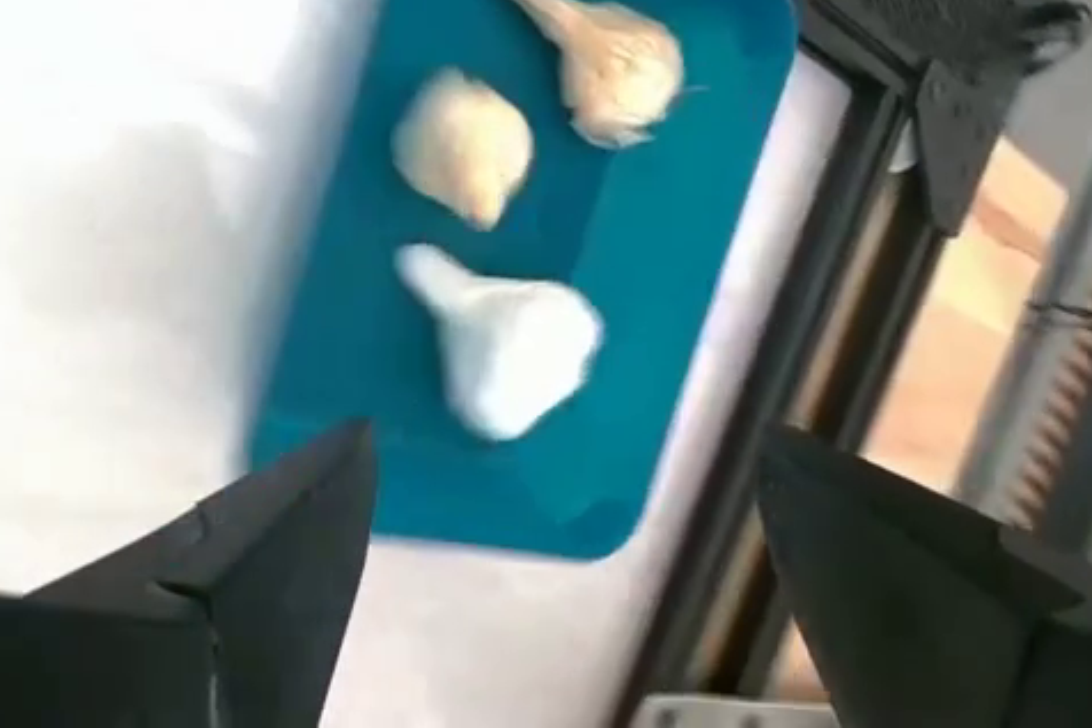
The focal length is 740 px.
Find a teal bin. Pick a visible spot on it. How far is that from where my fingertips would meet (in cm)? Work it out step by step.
Where the fingertips would meet: at (573, 444), depth: about 10.9 cm
Teal bin: at (620, 221), depth: about 27.3 cm
Ahead = object depth - fingertip depth = 27.3 - 10.9 = 16.4 cm
Right of the fingertips: about 3.3 cm
Down from the fingertips: about -5.4 cm
Straight-line distance = sqrt(ahead^2 + right^2 + down^2) = sqrt(16.4^2 + 3.3^2 + (-5.4)^2) = 17.6 cm
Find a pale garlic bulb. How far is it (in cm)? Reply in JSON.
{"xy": [620, 47], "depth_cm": 23.4}
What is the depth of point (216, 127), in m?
0.224
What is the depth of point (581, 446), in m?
0.255
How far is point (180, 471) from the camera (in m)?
0.237
